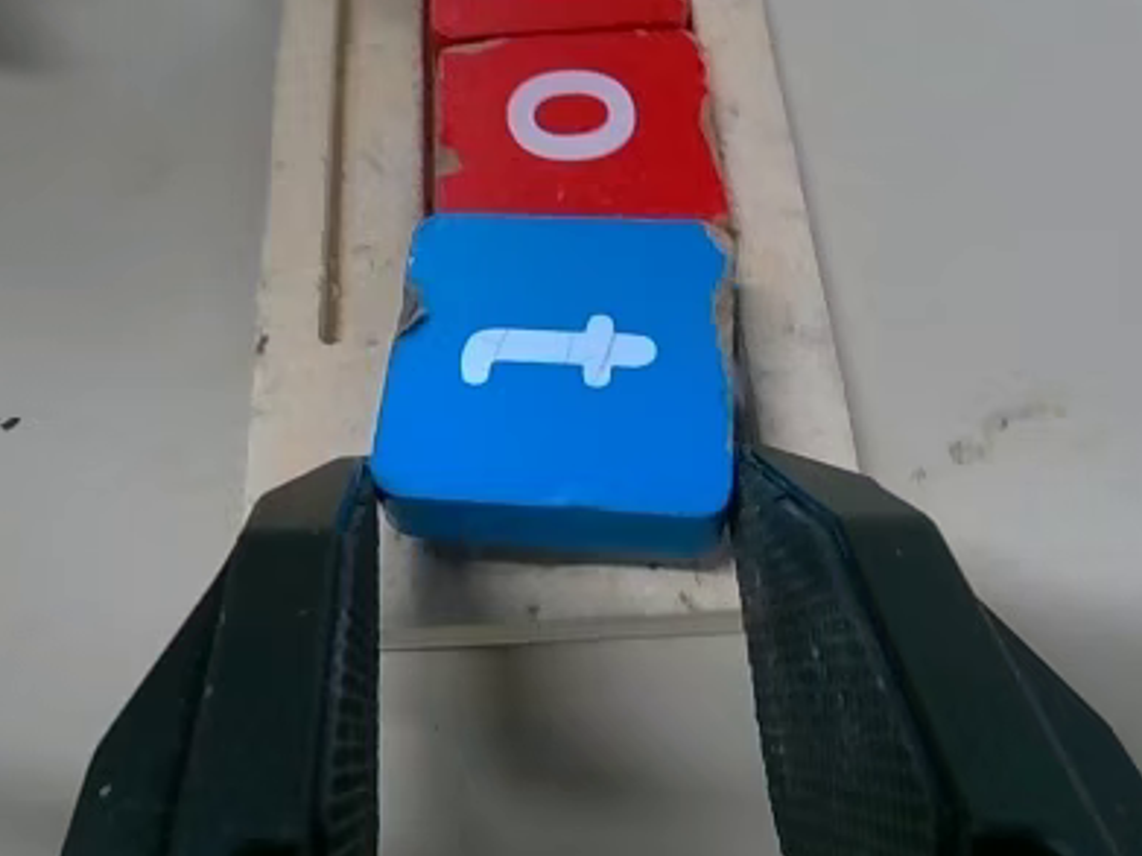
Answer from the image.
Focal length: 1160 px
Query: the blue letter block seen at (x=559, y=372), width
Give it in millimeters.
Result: roughly 28 millimeters
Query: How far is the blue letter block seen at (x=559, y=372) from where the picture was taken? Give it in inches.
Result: roughly 3.8 inches
